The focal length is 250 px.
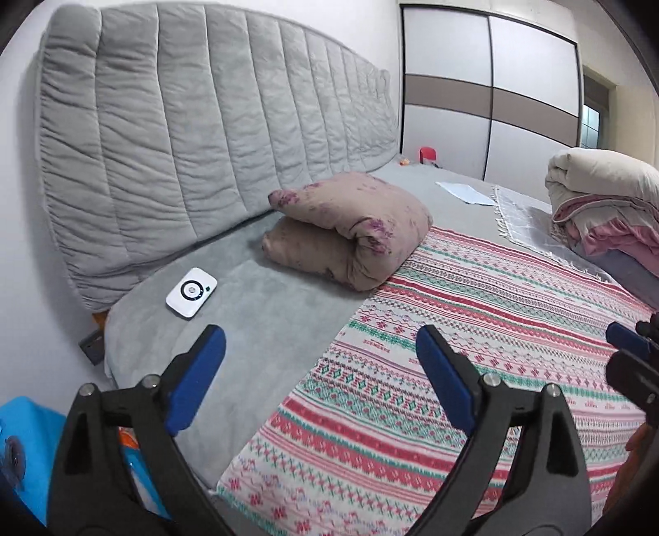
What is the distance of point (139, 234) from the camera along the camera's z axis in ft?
1.150

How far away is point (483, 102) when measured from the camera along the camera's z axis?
1.474m

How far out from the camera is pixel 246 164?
53.8cm

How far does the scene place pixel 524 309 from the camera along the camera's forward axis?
383mm

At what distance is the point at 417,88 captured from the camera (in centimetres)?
173.6

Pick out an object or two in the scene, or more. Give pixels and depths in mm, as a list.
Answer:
- bed (263,305): 410 mm

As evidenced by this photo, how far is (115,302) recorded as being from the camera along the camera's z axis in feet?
1.102

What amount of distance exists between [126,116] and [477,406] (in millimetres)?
531

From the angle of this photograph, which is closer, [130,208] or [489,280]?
[130,208]

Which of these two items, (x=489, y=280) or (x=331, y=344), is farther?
(x=489, y=280)

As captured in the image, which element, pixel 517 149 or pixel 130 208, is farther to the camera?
pixel 517 149

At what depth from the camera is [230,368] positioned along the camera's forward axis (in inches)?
11.81

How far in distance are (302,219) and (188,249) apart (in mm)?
232

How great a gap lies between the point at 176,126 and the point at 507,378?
0.708m

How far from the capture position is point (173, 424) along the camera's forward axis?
0.182ft

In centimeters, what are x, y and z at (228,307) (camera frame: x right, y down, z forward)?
(-15.2, 8.0, 39.9)

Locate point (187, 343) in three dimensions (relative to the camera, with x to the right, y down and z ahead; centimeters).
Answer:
(-19.7, 12.5, 32.6)

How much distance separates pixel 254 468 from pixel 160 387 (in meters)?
0.216
